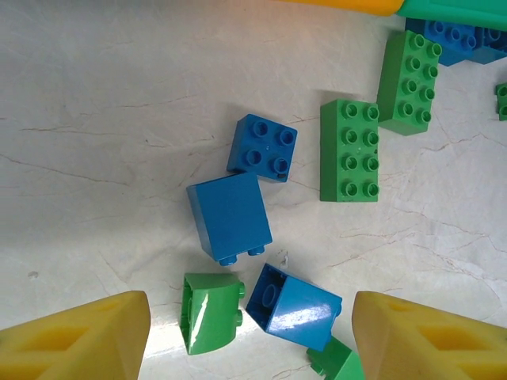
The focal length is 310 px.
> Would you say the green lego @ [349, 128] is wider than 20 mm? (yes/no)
Yes
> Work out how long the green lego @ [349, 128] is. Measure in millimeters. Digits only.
61
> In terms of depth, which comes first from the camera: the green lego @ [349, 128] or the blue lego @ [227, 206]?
blue lego
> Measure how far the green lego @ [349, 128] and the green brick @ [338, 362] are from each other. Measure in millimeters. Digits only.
140
